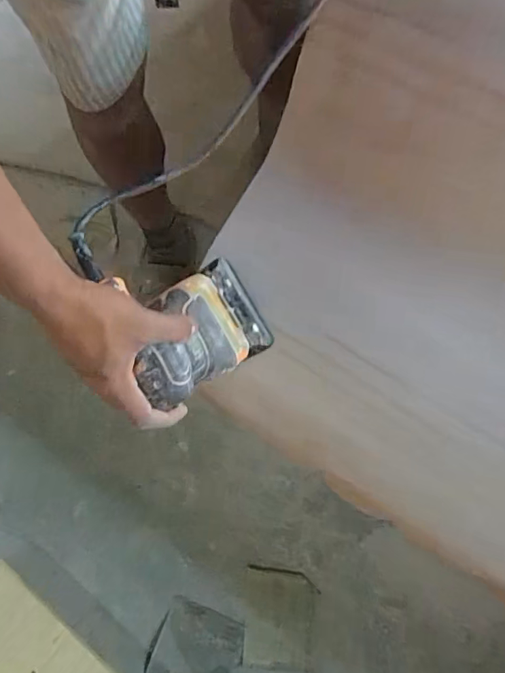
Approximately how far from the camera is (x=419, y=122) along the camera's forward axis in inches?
17.45

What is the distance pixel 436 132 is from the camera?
441mm

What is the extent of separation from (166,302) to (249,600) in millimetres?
511

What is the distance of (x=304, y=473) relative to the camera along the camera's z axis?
30.86 inches

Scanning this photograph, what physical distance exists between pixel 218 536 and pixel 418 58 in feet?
2.206

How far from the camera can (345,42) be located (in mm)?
433

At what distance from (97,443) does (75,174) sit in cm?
59.5

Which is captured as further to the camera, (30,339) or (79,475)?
(30,339)

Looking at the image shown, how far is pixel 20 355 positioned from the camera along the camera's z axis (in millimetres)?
860

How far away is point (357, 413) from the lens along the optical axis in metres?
0.486

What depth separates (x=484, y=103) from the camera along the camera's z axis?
42.6 centimetres

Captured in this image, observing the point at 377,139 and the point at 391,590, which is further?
the point at 391,590

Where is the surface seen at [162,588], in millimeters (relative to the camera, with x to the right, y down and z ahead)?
(-136, 382, 715)

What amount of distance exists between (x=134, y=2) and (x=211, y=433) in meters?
0.599

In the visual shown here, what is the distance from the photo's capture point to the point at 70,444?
2.641 feet

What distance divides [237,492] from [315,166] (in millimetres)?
528

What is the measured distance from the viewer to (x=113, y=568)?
719 millimetres

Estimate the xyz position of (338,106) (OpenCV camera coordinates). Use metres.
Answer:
(0.077, -0.208, 0.451)

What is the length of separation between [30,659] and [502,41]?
33.04 inches

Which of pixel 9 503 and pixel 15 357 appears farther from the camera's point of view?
pixel 15 357

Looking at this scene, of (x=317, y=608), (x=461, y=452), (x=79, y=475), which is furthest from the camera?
(x=79, y=475)

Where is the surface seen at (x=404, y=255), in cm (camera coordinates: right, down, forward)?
(14.3, -7.6, 46.5)

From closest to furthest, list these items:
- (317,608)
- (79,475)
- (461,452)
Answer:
(461,452) → (317,608) → (79,475)
